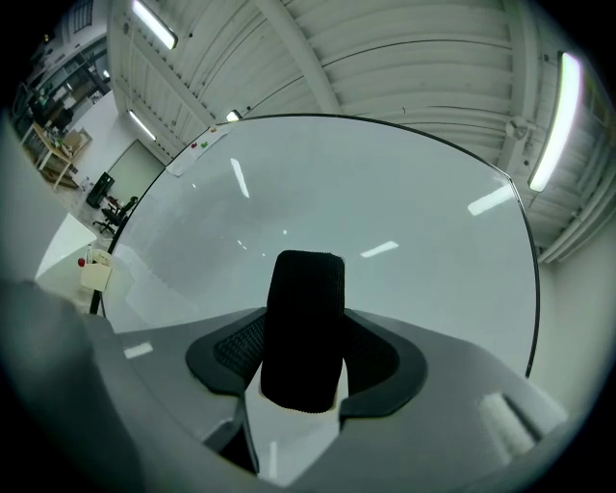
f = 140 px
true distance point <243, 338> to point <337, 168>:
247 mm
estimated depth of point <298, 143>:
269 mm
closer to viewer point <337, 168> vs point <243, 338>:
point <243, 338>
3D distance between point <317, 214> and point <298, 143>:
191 mm
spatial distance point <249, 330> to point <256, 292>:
98 mm
